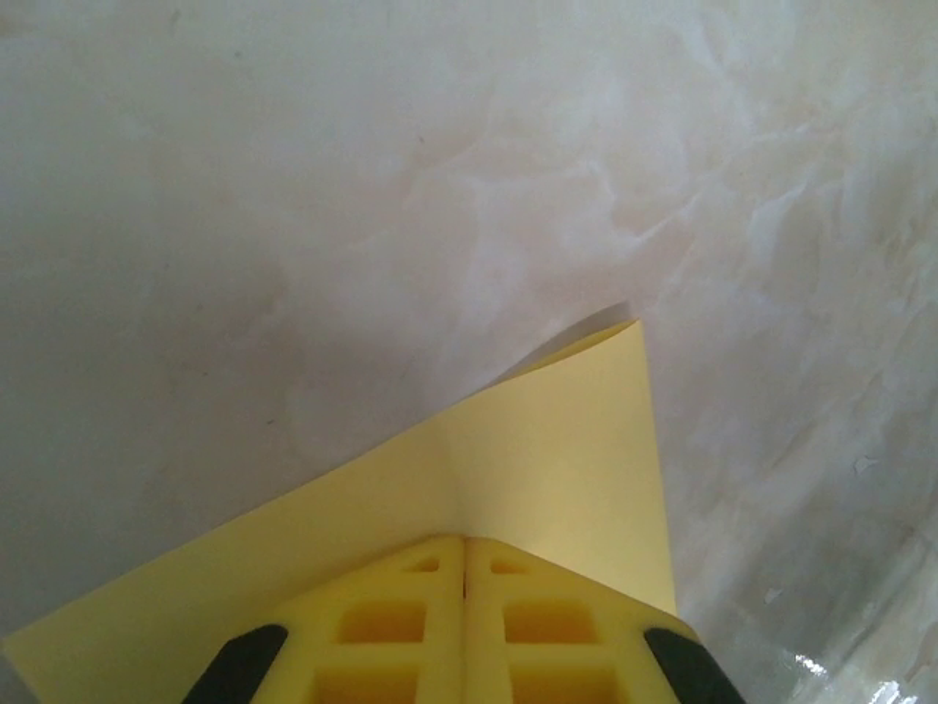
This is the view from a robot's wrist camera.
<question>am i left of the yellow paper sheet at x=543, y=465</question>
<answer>Yes</answer>
